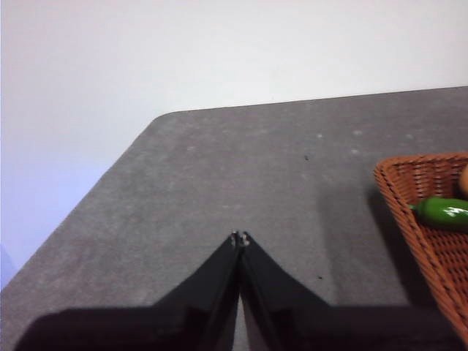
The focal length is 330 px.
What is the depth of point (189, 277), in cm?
9.4
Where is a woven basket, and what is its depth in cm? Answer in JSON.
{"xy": [406, 179], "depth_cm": 37.4}
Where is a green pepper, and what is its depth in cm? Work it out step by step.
Location: (439, 212)
Endpoints: (437, 228), (441, 197)
Apparent size = √((441 - 437)² + (228 - 197)²) = 31 px
Physical size ≈ 3.1 cm
Depth = focal length · physical size / apparent size = 330 · 3.1 / 31 = 33.0 cm
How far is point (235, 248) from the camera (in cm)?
11.4
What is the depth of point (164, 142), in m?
0.675
